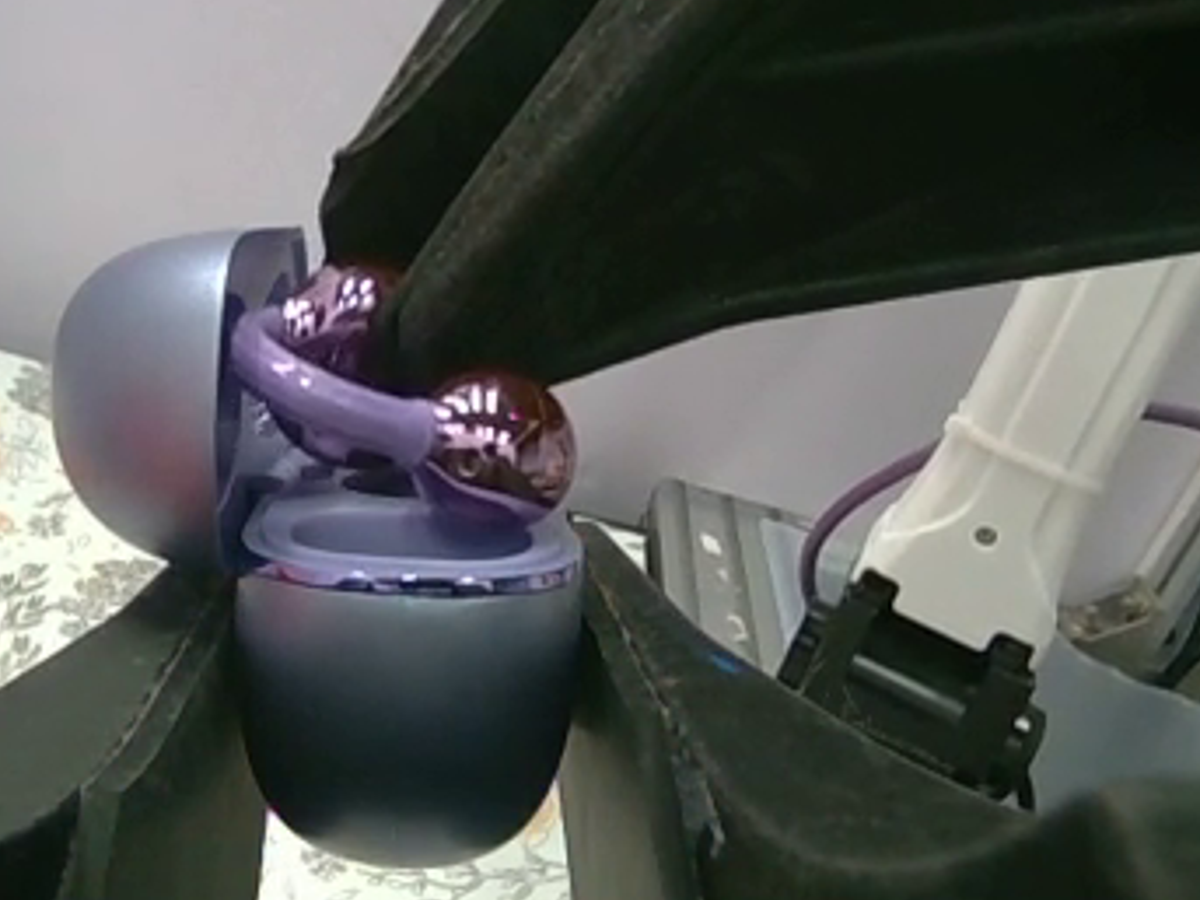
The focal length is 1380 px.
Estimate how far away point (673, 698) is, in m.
0.092
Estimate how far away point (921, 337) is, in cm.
75.9
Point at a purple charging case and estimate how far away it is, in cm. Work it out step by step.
Pixel: (404, 628)
Edges: (159, 243), (520, 827)
Size in the image = √((520 − 159)² + (827 − 243)²) = 687 px
Real size ≈ 5.2 cm
Depth = focal length × real size / size in the image = 1380 × 5.2 / 687 = 10.4 cm
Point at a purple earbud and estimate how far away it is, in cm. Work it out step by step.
Pixel: (491, 450)
Edges: (274, 310), (552, 511)
Size in the image = √((552 − 274)² + (511 − 310)²) = 343 px
Real size ≈ 2.8 cm
Depth = focal length × real size / size in the image = 1380 × 2.8 / 343 = 11.3 cm
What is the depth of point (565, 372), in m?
0.112
